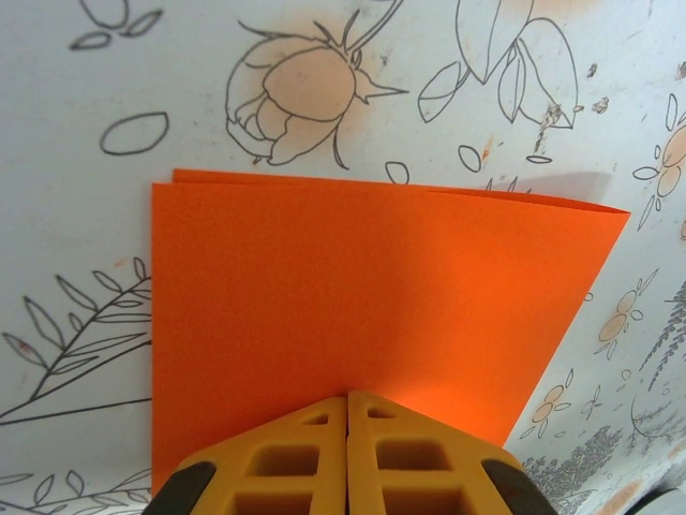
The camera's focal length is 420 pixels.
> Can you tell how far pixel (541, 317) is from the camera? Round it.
4 inches
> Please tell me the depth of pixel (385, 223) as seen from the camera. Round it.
3 inches
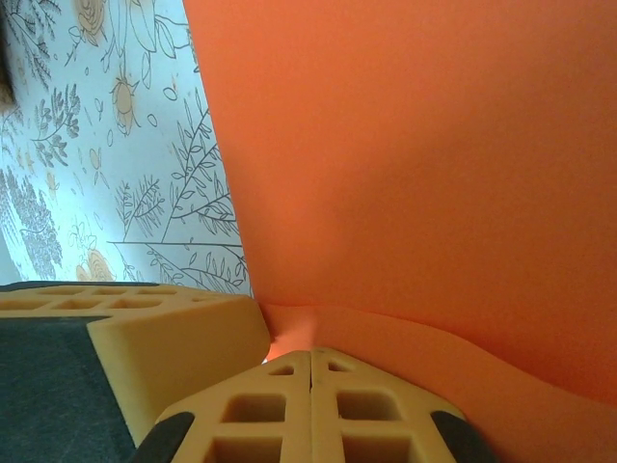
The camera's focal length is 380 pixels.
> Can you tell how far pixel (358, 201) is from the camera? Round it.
3 inches
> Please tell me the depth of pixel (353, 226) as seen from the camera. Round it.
3 inches
